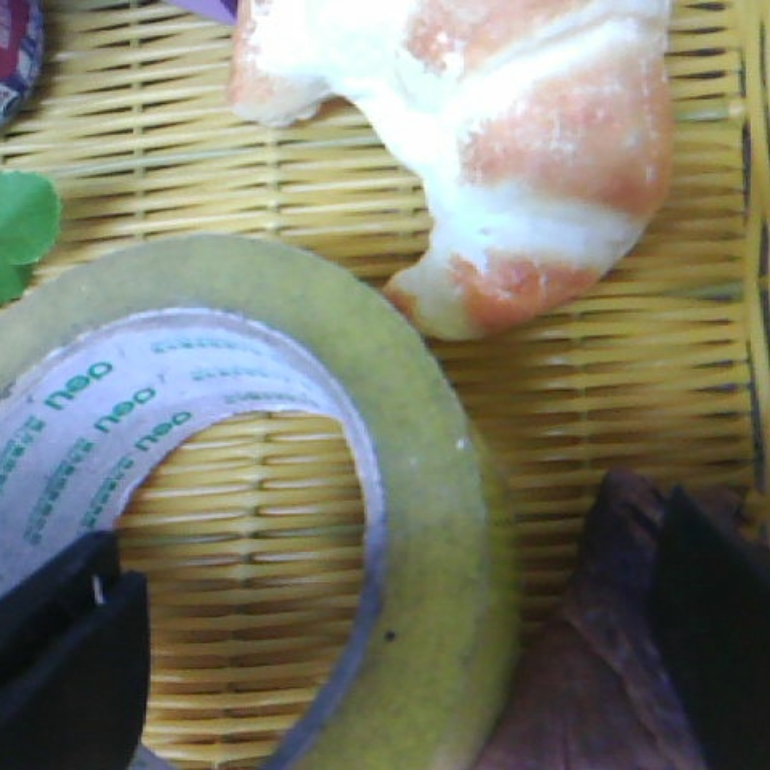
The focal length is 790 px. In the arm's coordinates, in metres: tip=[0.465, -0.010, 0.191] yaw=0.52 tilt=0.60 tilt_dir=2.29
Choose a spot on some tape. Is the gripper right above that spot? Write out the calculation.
Tape: at (172, 514)
Going straight down, the gripper lands at: (397, 583)
Gap right in the image ≈ -0.062 m
Gap up in the image ≈ 0.013 m
Image right, in the arm's axes = (cos(yaw), sin(yaw)) = (cos(0.52), sin(0.52)) = (0.868, 0.497)
Image up, in the arm's axes = (-sin(yaw), cos(yaw)) = (-0.497, 0.868)
Move = gap right × image right + gap up × image up = -0.062 × (0.868, 0.497) + 0.013 × (-0.497, 0.868) = (-0.060, -0.020) m
Target = tip + move = (0.465, -0.010) + (-0.060, -0.020) = (0.405, -0.030) m
Distance to move = √((-0.060)² + (-0.020)²) = 0.063 m
Lined up (within 0.02 m)? 0.063 ≥ 0.02, so no
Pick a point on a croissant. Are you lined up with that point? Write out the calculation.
Croissant: at (478, 129)
Going straight down, the gripper lands at: (397, 583)
Gap right in the image ≈ 0.015 m
Gap up in the image ≈ 0.083 m
Image right, in the arm's axes = (cos(yaw), sin(yaw)) = (cos(0.52), sin(0.52)) = (0.868, 0.497)
Image up, in the arm's axes = (-sin(yaw), cos(yaw)) = (-0.497, 0.868)
Move = gap right × image right + gap up × image up = 0.015 × (0.868, 0.497) + 0.083 × (-0.497, 0.868) = (-0.028, 0.079) m
Target = tip + move = (0.465, -0.010) + (-0.028, 0.079) = (0.437, 0.069) m
Distance to move = √((-0.028)² + 0.079²) = 0.084 m
Lined up (within 0.02 m)? 0.084 ≥ 0.02, so no
